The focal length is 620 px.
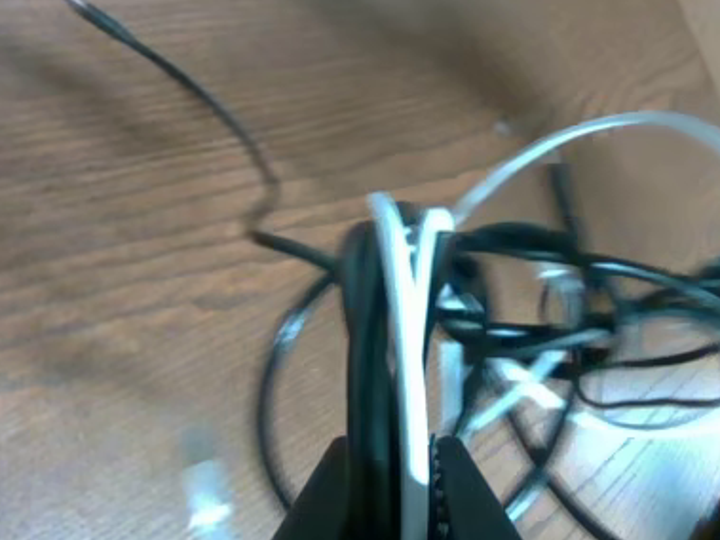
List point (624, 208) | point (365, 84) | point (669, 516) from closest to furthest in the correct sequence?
point (365, 84), point (669, 516), point (624, 208)

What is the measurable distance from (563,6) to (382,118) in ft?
1.117

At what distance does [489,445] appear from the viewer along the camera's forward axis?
0.433m

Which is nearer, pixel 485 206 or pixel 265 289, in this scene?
pixel 265 289

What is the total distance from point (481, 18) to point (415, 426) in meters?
0.547

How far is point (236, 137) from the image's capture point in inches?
14.64

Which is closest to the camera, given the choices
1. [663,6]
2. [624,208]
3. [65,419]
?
[65,419]

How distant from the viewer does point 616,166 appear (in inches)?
25.05

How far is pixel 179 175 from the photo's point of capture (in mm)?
345

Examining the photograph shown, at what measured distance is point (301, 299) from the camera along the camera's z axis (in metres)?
0.373

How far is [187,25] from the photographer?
36.9 centimetres

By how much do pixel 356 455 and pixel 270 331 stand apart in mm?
279

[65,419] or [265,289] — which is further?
[265,289]

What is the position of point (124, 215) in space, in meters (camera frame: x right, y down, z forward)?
(-0.120, -0.028, 0.323)

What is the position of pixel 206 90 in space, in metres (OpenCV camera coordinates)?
(-0.090, -0.106, 0.367)

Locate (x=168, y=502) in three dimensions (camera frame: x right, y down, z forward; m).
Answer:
(-0.091, 0.111, 0.303)

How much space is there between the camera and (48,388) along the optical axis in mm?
285

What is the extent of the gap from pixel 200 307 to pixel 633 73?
62.0 centimetres

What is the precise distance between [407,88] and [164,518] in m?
0.335

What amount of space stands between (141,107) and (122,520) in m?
0.209

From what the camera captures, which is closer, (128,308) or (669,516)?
(128,308)

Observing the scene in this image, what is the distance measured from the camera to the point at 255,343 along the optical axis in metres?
0.349

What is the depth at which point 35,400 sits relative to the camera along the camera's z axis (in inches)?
11.05
